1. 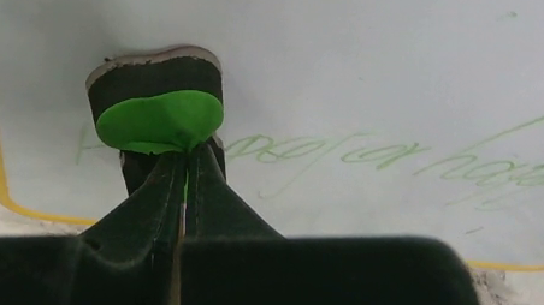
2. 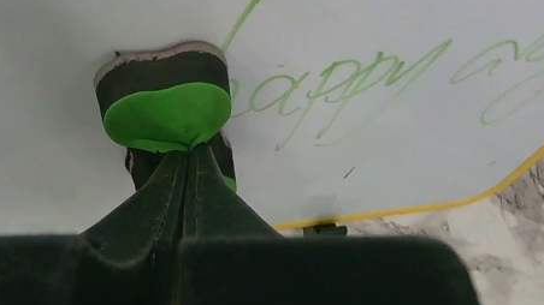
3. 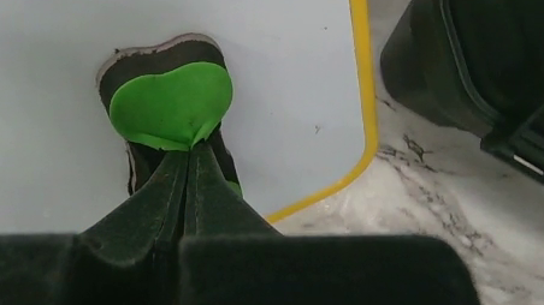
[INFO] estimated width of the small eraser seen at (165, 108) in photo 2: 4 centimetres
